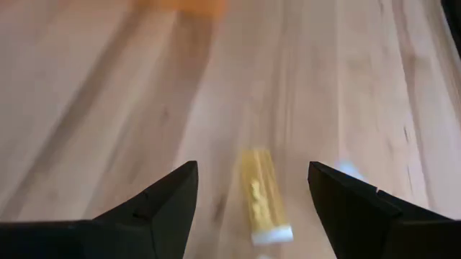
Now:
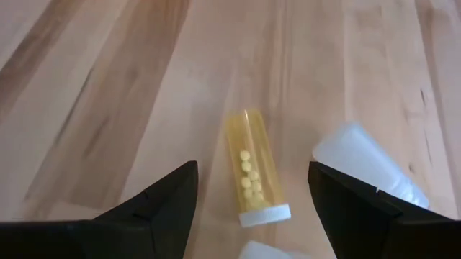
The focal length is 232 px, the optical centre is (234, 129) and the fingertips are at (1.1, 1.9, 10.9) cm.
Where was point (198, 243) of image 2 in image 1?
[217, 257]
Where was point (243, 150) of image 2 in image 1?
[254, 179]
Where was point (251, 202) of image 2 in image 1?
[260, 224]
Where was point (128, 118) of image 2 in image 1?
[161, 154]
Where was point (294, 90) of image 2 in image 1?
[296, 128]
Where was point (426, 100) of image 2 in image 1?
[408, 137]
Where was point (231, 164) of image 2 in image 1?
[244, 192]
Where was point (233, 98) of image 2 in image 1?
[246, 135]
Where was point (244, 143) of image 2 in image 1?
[255, 175]
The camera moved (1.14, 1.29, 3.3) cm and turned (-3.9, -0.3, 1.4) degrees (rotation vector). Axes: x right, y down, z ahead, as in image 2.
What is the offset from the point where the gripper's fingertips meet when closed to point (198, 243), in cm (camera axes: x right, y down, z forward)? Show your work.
Match in image 1: (217, 257)
Lens distortion: small
Corrected for the turn = (217, 257) rotated by (3.9, 0.3, -1.4) degrees = (222, 237)
Parallax in x = 222 - 198 = 24 px
Pixels from centre = 222 - 234 = -12 px
Depth = (focal length * move right - pixels from centre * move ahead) / parallax = (232 * 1.14 - (-12) * 3.3) / 24 = (264.48 - (-39.6)) / 24 = 304.08 / 24 = 12.7 cm
Right of the camera = (x - centre x) * depth / focal length = (198 - 234) * 12.7 / 232 = -2.0 cm
Down from the camera = (y - centre y) * depth / focal length = (243 - 129) * 12.7 / 232 = 6.2 cm
From the fingertips = (right, down, depth) - fingertips = (-2.0, 6.2, 12.7) - (1.1, 1.9, 10.9) = (-3.1, 4.3, 1.8) cm
If I closed now, would that point be between the fingertips? no
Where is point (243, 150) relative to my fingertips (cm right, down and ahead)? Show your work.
Match in image 1: (254, 179)
Lens distortion: small
Corrected for the turn = (254, 179) rotated by (3.9, 0.3, -1.4) degrees = (256, 162)
Parallax in x = 256 - 243 = 13 px
Pixels from centre = 256 - 234 = 22 px
Depth = (focal length * move right - pixels from centre * move ahead) / parallax = (232 * 1.14 - 22 * 3.3) / 13 = (264.48 - 72.6) / 13 = 191.88 / 13 = 14.8 cm
Right of the camera = (x - centre x) * depth / focal length = (243 - 234) * 14.8 / 232 = 0.6 cm
Down from the camera = (y - centre y) * depth / focal length = (150 - 129) * 14.8 / 232 = 1.3 cm
From the fingertips = (right, down, depth) - fingertips = (0.6, 1.3, 14.8) - (1.1, 1.9, 10.9) = (-0.5, -0.6, 3.9) cm
If I closed now, would that point be between the fingertips? no
